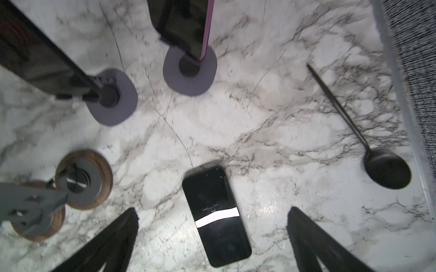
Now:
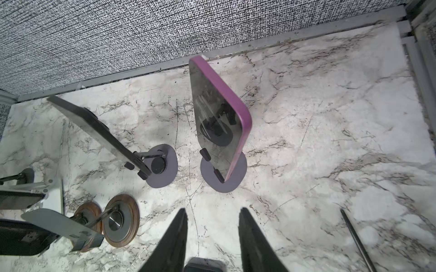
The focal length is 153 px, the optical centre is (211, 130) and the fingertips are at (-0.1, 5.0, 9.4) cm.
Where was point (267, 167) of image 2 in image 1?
[236, 51]
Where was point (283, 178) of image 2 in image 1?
[255, 56]
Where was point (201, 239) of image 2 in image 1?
[191, 150]
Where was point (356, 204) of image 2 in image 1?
[317, 55]
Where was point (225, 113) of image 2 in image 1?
out of view
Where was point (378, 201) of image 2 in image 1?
[332, 45]
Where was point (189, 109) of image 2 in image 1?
[123, 13]
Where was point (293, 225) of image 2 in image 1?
[272, 96]
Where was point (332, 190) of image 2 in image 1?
[297, 50]
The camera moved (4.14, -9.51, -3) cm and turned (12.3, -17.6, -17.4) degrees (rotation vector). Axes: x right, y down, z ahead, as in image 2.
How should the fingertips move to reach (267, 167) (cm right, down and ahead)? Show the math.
Same point in image 1: (236, 51)
Lens distortion: small, but non-square pixels can throw off triangulation
Estimated depth ≈ 25.4 cm
Right of the camera ≈ 9.3 cm
Down from the camera ≈ 5.8 cm
From the fingertips = (right, down, depth) − fingertips = (9.3, 5.8, 25.4) − (-0.1, 5.0, 9.4) = (9.4, 0.8, 16.0) cm
If I closed now, would that point be between the fingertips? no
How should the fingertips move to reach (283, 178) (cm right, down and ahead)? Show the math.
Same point in image 1: (255, 56)
Lens distortion: small, but non-square pixels can throw off triangulation
Estimated depth ≈ 24.3 cm
Right of the camera ≈ 11.6 cm
Down from the camera ≈ 7.2 cm
From the fingertips = (right, down, depth) − fingertips = (11.6, 7.2, 24.3) − (-0.1, 5.0, 9.4) = (11.7, 2.2, 14.9) cm
If I closed now, would that point be between the fingertips? no
